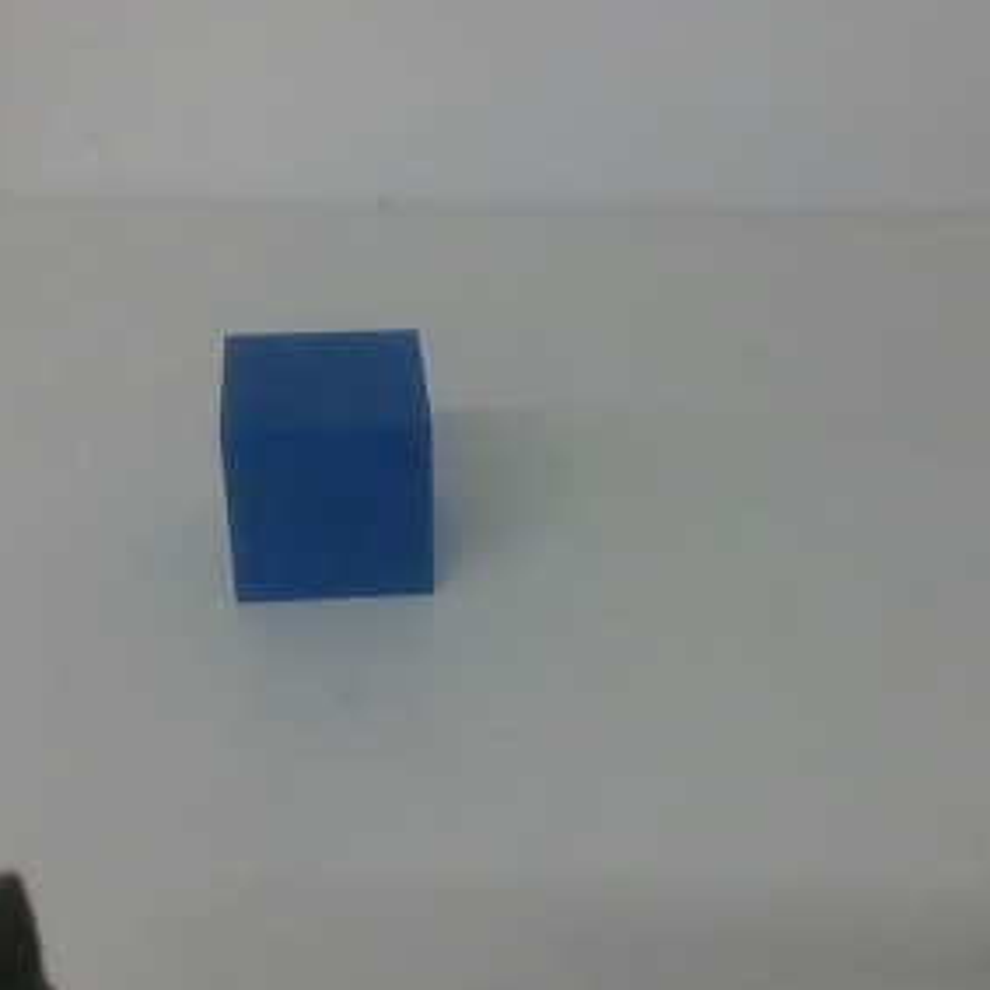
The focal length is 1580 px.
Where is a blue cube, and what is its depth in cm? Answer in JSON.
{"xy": [323, 463], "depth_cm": 37.8}
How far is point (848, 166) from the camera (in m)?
0.616
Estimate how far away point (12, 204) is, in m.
0.631
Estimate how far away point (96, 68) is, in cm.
60.0
